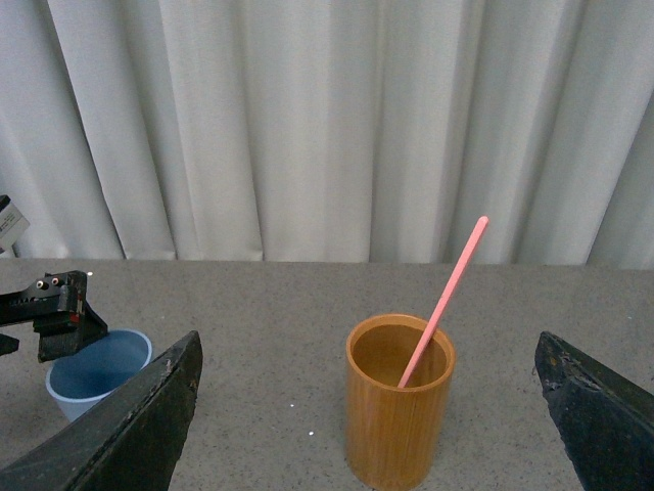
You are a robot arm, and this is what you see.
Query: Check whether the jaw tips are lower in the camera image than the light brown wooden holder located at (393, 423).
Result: No.
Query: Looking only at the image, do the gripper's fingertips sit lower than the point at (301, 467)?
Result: No.
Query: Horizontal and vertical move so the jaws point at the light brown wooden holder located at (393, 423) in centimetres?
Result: Translate 4.0 cm to the right and 18.8 cm down.
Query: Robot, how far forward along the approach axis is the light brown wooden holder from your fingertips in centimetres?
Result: 11.7 cm more.
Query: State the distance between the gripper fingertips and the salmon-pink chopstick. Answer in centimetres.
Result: I estimate 23.8 cm.
